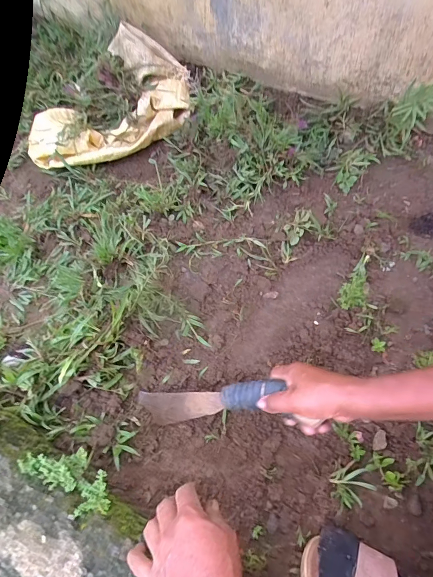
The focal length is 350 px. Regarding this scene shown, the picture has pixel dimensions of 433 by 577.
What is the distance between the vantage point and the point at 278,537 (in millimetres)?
442

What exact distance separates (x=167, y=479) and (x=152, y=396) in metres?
0.117

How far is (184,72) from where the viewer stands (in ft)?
2.518

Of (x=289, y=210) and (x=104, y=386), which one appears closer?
(x=104, y=386)

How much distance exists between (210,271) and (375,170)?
420 millimetres

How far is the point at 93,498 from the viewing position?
0.399 m

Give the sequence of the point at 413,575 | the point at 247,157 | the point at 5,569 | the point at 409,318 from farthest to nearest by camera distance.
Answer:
the point at 247,157, the point at 409,318, the point at 413,575, the point at 5,569

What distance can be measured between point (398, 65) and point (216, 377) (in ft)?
2.171

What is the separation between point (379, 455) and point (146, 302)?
42.0 cm

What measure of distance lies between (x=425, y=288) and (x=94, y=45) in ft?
2.950

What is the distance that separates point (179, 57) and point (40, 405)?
0.833 metres

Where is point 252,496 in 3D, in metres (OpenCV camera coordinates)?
(0.050, 0.282, 0.463)

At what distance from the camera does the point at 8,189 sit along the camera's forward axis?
787 millimetres

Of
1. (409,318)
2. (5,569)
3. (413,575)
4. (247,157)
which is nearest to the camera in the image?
(5,569)

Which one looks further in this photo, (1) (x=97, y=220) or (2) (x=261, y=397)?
(1) (x=97, y=220)

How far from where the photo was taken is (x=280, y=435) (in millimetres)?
503

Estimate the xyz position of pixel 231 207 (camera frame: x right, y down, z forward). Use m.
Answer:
(0.031, -0.158, 0.681)

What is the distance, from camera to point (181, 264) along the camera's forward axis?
0.666 metres

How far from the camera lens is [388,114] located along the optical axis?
0.692 m

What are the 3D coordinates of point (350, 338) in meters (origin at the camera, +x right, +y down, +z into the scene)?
(0.223, 0.083, 0.563)

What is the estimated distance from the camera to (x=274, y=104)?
30.75 inches

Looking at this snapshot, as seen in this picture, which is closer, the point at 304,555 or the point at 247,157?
the point at 304,555

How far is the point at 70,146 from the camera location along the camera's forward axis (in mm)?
729
